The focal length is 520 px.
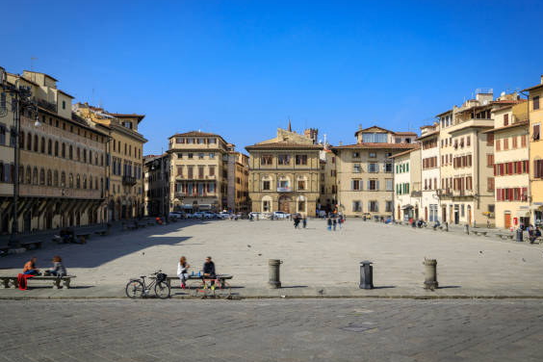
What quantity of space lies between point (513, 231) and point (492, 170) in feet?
39.6

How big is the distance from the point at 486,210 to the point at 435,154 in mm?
12810

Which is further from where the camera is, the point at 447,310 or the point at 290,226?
the point at 290,226

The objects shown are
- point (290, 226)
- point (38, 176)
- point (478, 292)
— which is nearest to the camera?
point (478, 292)

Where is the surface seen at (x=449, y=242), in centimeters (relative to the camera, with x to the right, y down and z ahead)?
(1325, 456, 3834)

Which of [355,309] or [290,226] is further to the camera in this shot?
[290,226]

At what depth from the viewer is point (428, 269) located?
1671cm

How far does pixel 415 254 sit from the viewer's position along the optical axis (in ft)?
92.4

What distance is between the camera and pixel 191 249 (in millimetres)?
31076

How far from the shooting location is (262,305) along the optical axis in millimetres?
14728

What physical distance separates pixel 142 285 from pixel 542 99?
41.4 m

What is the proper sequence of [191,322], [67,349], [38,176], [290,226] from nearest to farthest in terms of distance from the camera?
[67,349] → [191,322] → [38,176] → [290,226]

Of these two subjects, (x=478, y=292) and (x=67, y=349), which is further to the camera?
(x=478, y=292)

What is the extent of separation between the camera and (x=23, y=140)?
149 feet

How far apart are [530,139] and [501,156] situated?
5880 mm

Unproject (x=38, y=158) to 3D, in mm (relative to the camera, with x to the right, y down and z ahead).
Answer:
(-21562, -2090, 48002)

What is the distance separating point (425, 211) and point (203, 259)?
177ft

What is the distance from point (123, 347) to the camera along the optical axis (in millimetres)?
10281

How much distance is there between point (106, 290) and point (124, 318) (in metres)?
4.20

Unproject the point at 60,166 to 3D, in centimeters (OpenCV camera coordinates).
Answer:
(-2156, -152, 5301)

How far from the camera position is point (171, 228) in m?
56.1

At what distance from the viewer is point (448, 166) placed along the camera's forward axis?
65097 millimetres

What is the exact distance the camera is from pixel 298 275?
19999mm
